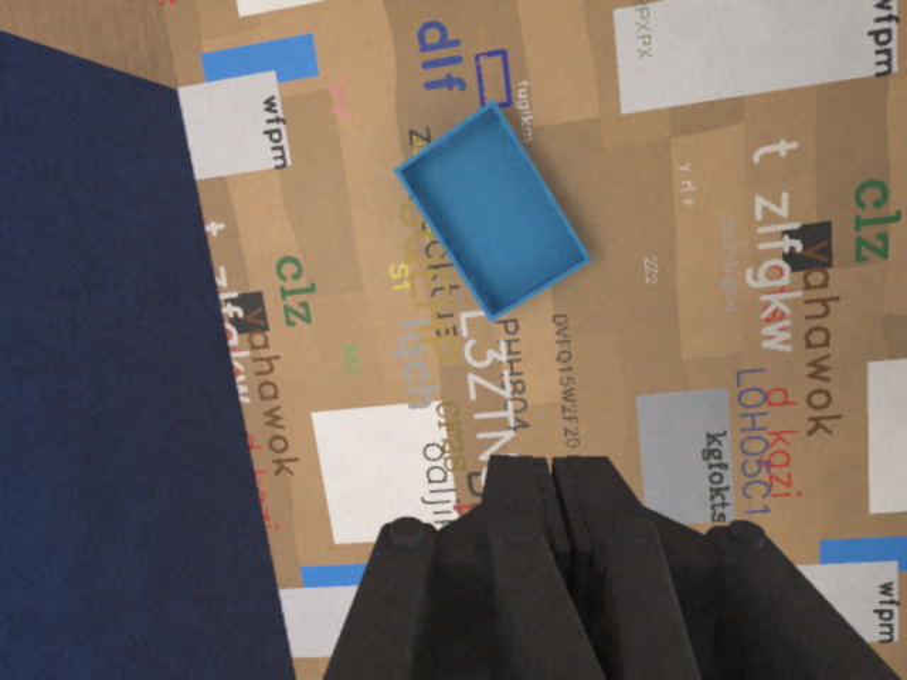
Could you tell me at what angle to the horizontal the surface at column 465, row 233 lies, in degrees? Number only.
0

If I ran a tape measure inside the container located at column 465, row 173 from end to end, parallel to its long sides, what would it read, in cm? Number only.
8

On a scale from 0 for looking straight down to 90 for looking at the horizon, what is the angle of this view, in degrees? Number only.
14

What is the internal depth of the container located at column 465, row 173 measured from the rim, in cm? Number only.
2

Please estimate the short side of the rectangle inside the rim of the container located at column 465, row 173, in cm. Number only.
5

